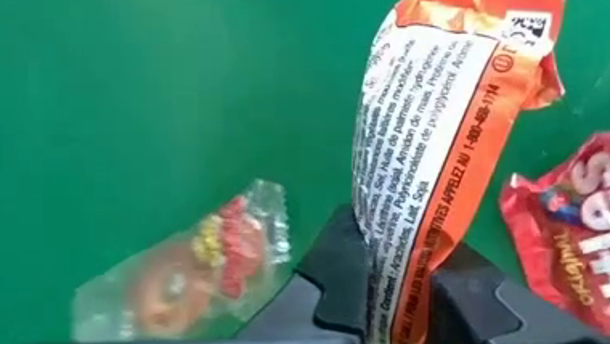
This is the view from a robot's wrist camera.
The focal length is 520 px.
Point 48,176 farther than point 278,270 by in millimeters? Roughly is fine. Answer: 28 mm
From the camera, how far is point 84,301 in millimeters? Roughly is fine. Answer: 166 mm
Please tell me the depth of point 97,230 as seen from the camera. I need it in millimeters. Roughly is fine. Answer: 163 mm
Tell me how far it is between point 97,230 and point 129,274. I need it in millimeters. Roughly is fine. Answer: 17 mm
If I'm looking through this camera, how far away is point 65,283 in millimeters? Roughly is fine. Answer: 168 mm
